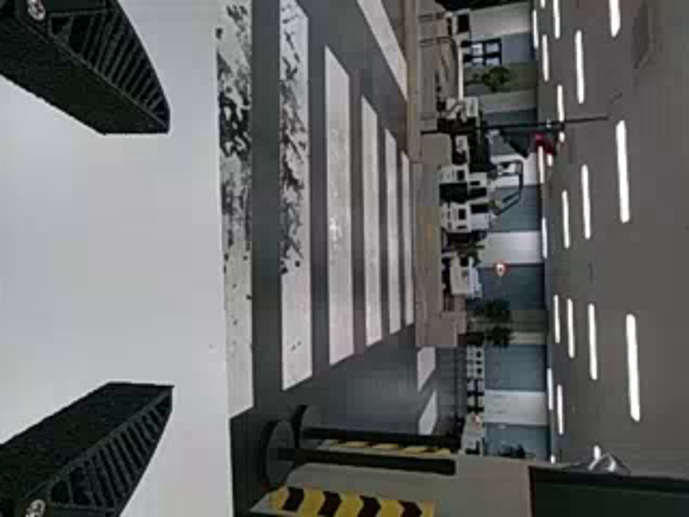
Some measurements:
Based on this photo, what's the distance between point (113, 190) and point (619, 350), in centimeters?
714.6 cm
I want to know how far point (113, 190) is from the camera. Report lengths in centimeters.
44.8 cm
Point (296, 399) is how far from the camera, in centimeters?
263.2 cm
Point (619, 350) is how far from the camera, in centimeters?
627.3 cm
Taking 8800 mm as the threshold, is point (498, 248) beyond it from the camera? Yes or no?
Yes
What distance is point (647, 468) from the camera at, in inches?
203.9 in
